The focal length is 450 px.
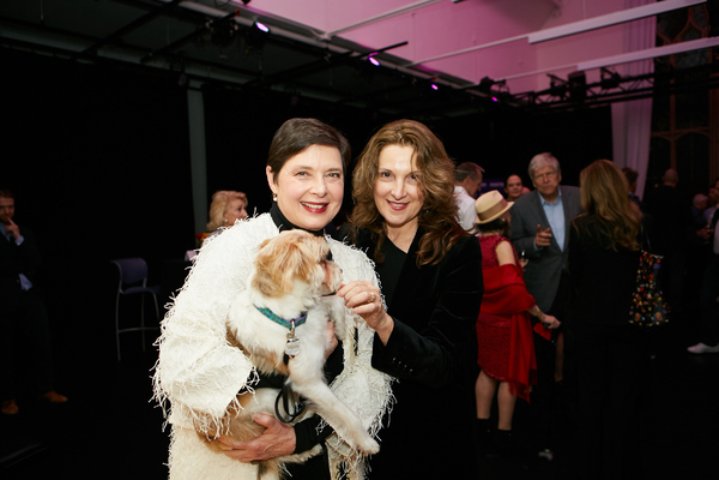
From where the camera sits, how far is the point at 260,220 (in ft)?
5.22

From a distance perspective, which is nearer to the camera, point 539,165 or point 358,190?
point 358,190

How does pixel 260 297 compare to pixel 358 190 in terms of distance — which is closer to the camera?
pixel 260 297

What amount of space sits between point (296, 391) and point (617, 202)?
2661 millimetres

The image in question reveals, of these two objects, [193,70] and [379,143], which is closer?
[379,143]

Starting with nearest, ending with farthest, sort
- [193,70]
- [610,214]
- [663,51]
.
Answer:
[610,214] < [663,51] < [193,70]

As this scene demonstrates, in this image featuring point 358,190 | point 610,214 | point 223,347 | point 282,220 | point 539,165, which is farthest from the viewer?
point 539,165

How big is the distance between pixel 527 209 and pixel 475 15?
9.24 meters

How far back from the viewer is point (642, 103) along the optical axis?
1209cm

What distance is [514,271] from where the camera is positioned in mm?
3309

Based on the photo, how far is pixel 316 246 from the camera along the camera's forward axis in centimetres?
134

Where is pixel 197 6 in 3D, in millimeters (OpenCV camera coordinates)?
(-2353, -3378, 6477)

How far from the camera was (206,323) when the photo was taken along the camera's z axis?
129 cm

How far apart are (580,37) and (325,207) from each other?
14396 millimetres

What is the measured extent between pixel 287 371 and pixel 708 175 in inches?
554

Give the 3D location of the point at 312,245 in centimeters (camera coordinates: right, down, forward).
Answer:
(-14, 2, 133)

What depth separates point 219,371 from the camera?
1.25m

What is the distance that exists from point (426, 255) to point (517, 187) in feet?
21.1

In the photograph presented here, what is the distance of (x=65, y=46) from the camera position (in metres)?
7.51

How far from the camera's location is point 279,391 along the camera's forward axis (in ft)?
4.55

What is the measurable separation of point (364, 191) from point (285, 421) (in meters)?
0.92

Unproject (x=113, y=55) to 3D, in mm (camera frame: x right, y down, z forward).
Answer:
(-4430, -3309, 8039)

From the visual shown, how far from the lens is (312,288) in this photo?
136cm
